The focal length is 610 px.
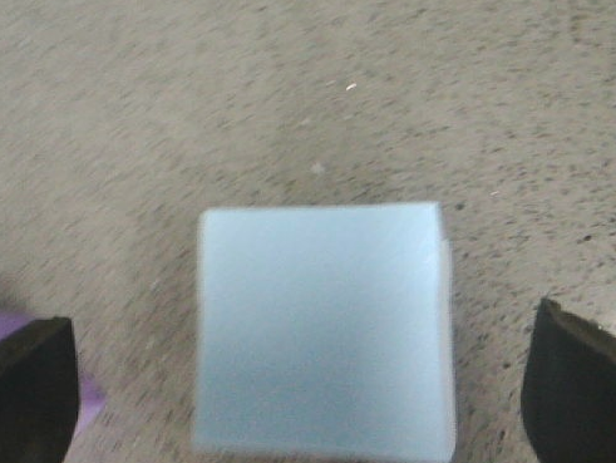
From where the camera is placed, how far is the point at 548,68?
0.267 m

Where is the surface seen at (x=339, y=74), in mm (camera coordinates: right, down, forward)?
(15, -75, 292)

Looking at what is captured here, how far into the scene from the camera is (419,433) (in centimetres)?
16.1

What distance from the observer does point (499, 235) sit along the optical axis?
0.842 feet

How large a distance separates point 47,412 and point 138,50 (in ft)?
0.891

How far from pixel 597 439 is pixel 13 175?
318 mm

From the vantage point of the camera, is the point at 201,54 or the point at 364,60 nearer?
the point at 364,60

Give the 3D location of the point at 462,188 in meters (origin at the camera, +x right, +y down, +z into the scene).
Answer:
(0.066, -0.018, 0.265)

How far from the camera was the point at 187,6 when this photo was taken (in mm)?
323

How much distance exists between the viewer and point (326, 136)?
0.286 m

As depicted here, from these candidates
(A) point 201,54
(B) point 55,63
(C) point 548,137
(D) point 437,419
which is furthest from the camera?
(B) point 55,63

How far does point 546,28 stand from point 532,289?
11.6 centimetres

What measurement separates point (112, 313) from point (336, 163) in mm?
128

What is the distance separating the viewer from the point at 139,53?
0.324m

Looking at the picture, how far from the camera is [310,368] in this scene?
0.555ft

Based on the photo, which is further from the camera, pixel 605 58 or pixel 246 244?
pixel 605 58

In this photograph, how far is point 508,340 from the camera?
24.7 centimetres

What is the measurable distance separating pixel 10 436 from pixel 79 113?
0.275 m

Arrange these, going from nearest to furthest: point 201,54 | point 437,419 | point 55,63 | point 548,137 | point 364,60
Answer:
point 437,419
point 548,137
point 364,60
point 201,54
point 55,63

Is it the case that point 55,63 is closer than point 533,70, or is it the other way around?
point 533,70

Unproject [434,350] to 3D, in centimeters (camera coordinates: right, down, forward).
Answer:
(3.3, 3.1, 16.3)

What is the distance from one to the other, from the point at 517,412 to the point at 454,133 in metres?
0.117

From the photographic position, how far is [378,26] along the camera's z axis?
29.2 centimetres
